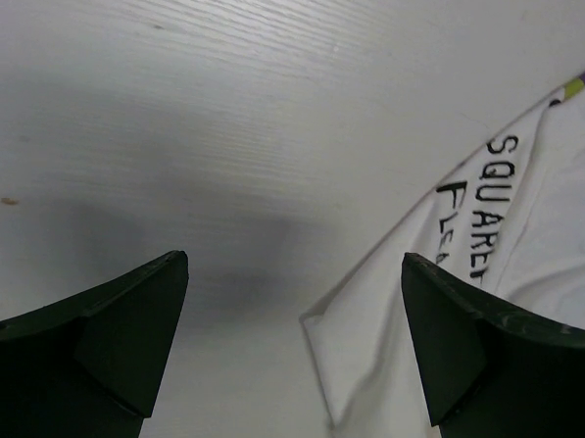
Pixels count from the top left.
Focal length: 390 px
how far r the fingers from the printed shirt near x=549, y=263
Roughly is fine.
23 centimetres.
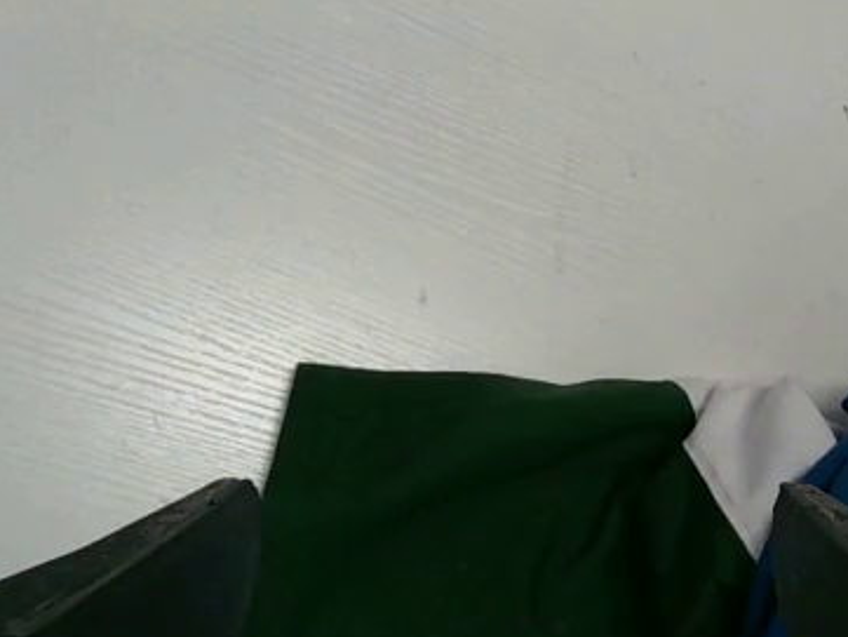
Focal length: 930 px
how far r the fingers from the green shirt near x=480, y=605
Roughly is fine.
21 centimetres.
